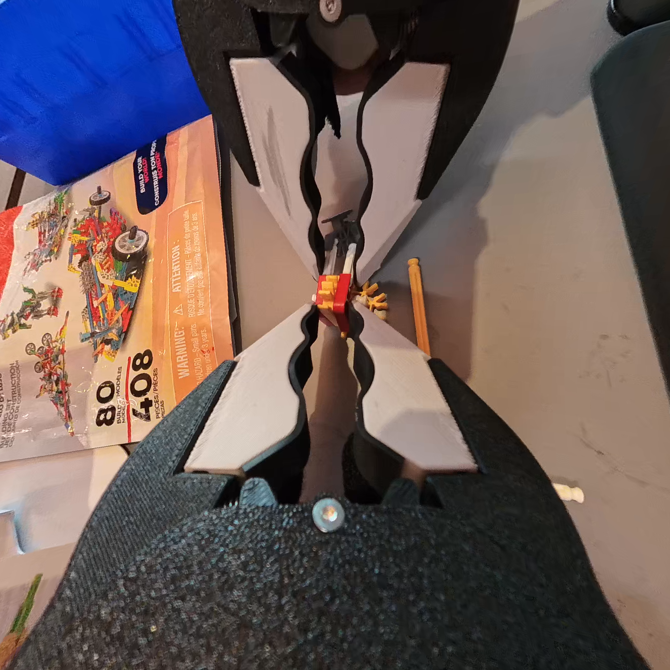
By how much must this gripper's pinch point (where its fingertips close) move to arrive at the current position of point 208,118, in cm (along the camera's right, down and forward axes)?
(-9.7, -15.0, 6.4)

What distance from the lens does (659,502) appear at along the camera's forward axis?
0.119 metres

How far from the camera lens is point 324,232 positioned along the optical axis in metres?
0.188

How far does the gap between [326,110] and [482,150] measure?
11.3 cm

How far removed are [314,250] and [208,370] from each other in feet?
0.341

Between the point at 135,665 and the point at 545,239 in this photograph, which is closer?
the point at 135,665

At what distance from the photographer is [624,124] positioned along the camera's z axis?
14.5 centimetres

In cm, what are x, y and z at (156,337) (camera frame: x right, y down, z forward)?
(-12.3, 0.2, 19.3)

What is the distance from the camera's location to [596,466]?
0.418 ft

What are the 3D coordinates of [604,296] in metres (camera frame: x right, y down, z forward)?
(0.134, -0.019, 0.140)

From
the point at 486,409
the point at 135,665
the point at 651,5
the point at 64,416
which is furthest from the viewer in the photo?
the point at 64,416

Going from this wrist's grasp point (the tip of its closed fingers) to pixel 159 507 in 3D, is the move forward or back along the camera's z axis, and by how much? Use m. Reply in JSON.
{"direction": "back", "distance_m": 0.096}

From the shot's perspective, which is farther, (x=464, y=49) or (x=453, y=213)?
(x=453, y=213)

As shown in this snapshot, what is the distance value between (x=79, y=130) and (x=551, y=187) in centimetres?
35.1

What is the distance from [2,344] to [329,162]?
311mm

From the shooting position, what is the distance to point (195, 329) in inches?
7.26

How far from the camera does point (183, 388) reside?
181 millimetres

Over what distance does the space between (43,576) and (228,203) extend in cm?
22.6

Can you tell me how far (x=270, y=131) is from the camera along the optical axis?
103 mm

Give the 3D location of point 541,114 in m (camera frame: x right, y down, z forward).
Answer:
(0.123, -0.131, 0.167)

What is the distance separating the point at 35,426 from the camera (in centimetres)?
21.7

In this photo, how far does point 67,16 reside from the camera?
0.167m

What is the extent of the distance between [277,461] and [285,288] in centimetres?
13.8

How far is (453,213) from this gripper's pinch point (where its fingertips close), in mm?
93

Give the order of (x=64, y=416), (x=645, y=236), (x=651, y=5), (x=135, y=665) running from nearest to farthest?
(x=135, y=665) → (x=645, y=236) → (x=651, y=5) → (x=64, y=416)

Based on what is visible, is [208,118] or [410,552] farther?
[208,118]

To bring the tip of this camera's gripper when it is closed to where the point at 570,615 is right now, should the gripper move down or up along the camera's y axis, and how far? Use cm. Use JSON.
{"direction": "down", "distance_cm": 5.6}
